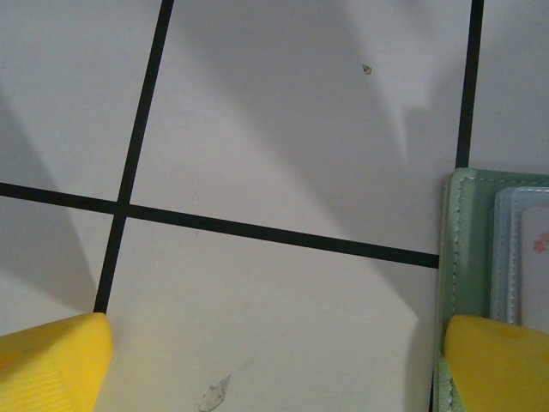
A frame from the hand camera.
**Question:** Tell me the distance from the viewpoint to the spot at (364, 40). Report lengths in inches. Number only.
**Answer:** 4.2

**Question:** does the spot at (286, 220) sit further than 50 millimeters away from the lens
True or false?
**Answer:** true

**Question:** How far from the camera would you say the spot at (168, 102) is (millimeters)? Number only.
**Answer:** 107

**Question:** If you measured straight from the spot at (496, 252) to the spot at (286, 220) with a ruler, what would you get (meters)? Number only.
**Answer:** 0.062

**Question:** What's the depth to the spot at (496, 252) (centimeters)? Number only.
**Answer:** 9.9

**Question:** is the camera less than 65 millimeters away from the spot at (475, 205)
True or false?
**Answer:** false

